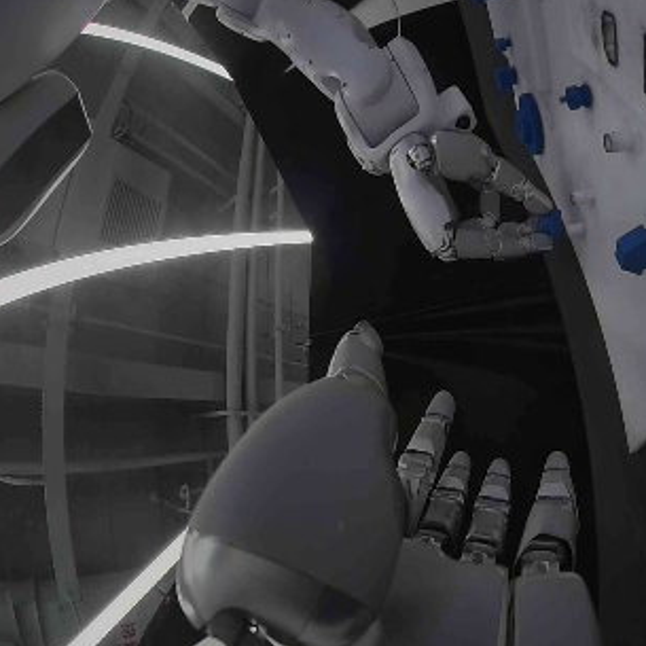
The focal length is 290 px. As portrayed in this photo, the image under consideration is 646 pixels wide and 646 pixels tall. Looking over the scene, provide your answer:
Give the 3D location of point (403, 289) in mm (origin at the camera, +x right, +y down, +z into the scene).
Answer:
(364, -130, 1272)

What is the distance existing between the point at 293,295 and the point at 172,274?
125.6cm

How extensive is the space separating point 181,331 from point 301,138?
1677 mm

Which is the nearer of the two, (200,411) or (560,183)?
(560,183)

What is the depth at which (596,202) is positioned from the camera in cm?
14.1

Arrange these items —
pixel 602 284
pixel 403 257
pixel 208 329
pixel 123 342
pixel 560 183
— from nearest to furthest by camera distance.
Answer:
1. pixel 602 284
2. pixel 560 183
3. pixel 403 257
4. pixel 123 342
5. pixel 208 329

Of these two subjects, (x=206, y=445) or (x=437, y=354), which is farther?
(x=206, y=445)

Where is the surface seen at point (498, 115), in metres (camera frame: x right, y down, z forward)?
(0.322, -0.333, 0.435)

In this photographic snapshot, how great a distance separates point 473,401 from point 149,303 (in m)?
2.436

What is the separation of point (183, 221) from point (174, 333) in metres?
0.894

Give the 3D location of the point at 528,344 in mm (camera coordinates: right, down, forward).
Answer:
(672, 39, 782)

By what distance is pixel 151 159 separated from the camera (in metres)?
2.461

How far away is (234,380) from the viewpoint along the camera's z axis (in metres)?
2.204

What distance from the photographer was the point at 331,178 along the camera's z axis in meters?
1.577

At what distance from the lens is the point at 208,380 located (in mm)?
2196

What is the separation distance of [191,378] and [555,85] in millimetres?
2341

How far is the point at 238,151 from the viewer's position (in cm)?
318.3

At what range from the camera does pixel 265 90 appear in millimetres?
1412

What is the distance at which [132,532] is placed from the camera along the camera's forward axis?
1.924 meters

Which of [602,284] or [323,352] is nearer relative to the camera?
[602,284]

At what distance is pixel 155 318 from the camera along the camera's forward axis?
88.42 inches

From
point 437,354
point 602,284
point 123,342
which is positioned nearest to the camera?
point 602,284

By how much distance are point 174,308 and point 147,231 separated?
2.016 ft
